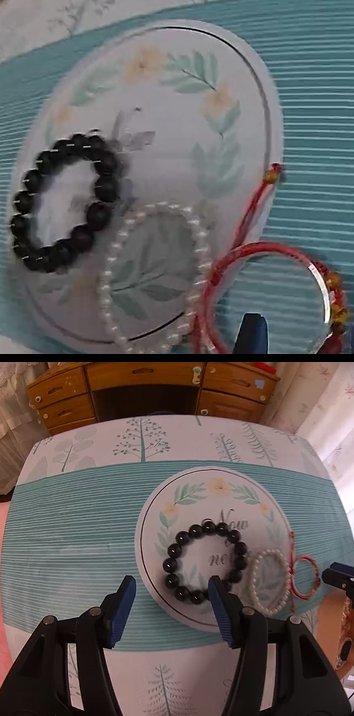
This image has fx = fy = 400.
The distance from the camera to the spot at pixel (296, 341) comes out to 0.145 m.
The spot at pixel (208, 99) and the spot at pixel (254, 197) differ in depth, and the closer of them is the spot at pixel (254, 197).
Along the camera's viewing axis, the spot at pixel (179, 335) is 0.171 m out.
